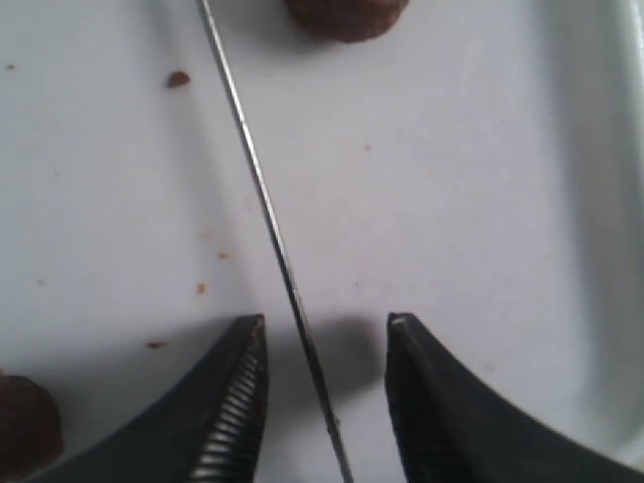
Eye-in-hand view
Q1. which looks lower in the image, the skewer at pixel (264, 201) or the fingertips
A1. the fingertips

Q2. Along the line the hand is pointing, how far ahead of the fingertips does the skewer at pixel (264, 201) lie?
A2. 0.9 centimetres

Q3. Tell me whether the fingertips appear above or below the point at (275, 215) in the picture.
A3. below

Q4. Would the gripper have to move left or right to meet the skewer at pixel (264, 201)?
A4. left

